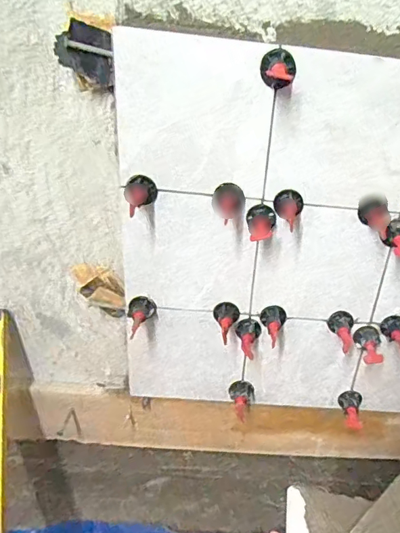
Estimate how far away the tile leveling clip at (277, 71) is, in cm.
40.8
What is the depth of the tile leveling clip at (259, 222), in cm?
48.6
